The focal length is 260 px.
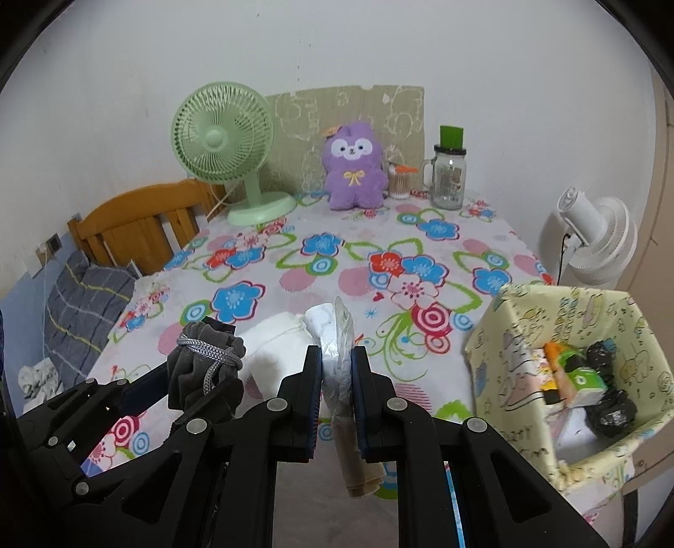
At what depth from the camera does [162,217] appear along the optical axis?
72.7cm

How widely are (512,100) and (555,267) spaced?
616mm

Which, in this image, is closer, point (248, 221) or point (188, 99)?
point (188, 99)

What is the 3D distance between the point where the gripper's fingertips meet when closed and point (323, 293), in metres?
0.214

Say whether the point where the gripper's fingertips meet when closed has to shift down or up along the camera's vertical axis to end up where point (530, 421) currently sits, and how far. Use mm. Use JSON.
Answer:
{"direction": "down", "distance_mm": 36}

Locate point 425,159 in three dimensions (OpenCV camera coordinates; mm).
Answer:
(232, -330, 578)

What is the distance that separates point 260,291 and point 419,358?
22.9 cm

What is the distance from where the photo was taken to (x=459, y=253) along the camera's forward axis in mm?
385

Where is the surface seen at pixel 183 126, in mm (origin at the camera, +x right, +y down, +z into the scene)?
(-289, -311, 361)

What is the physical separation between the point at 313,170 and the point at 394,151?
0.218 metres

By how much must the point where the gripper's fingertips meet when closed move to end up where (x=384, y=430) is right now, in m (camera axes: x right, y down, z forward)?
(0.014, 0.007, -0.058)

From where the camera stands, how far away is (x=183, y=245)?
0.776 metres

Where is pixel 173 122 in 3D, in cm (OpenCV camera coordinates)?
(-31.8, -32.8, 35.7)

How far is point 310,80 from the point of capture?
47.6cm

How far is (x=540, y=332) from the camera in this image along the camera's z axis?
18.4 centimetres

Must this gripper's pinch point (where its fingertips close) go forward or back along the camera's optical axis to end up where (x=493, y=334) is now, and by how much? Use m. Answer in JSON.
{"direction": "forward", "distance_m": 0.045}

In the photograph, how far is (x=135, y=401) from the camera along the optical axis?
0.103m

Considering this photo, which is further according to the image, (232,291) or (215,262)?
(215,262)

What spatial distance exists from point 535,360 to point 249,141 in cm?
52.5

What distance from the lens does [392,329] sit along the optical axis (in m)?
0.281

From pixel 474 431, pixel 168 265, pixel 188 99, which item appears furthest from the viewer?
pixel 168 265

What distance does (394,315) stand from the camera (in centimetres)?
29.5

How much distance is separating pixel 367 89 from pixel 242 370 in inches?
24.93

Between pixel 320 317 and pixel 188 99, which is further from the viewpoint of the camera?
pixel 188 99

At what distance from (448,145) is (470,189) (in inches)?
8.64

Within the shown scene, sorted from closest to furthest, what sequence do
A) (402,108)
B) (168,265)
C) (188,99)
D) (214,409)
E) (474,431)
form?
(474,431) < (214,409) < (188,99) < (168,265) < (402,108)

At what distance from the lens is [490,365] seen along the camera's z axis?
17.0 centimetres
